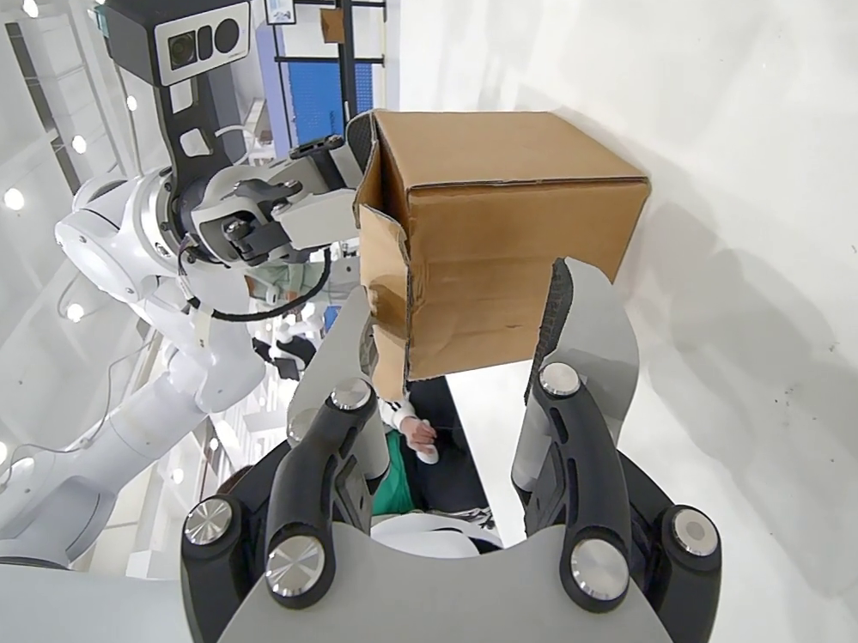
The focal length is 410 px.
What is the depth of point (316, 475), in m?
0.071
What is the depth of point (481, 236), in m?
0.126
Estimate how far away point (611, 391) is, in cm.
8.7
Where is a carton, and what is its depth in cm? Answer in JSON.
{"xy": [497, 248], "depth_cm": 13.0}
